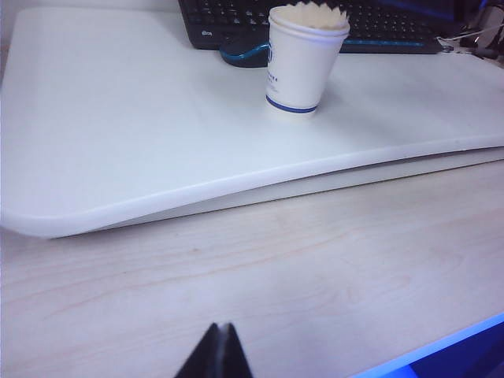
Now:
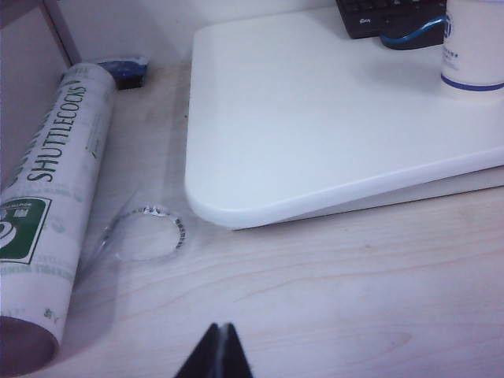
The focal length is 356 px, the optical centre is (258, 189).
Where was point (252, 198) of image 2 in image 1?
[67, 203]
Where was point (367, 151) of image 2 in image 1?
[196, 159]
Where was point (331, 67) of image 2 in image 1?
[171, 73]
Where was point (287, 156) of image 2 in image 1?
[114, 159]
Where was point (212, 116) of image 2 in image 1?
[28, 109]
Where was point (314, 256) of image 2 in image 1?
[141, 262]
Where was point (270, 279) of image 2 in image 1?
[89, 291]
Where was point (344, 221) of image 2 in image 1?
[175, 226]
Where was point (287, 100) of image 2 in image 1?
[120, 100]
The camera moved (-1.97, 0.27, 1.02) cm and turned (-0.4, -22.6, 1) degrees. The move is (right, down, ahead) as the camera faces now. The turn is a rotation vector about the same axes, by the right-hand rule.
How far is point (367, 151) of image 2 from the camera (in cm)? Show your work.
Match in image 1: (196, 159)
Lens distortion: small
With the camera's turn undone = (196, 159) rotated by (0.4, 22.6, -1) degrees = (338, 156)
Shift in x = 338 - 367 = -29 px
Pixels from centre = 338 - 258 = 80 px
Depth = (focal length · move right - pixels from centre · move ahead) / shift = (356 · (-1.97) - 80 · 1.02) / (-29) = (-701.32 - 81.6) / (-29) = -782.92 / (-29) = 27.0 cm
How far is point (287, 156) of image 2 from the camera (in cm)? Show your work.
Match in image 1: (114, 159)
Lens distortion: small
With the camera's turn undone = (114, 159) rotated by (0.4, 22.6, -1) degrees = (261, 160)
Shift in x = 261 - 287 = -26 px
Pixels from centre = 261 - 258 = 3 px
Depth = (focal length · move right - pixels from centre · move ahead) / shift = (356 · (-1.97) - 3 · 1.02) / (-26) = (-701.32 - 3.06) / (-26) = -704.38 / (-26) = 27.1 cm
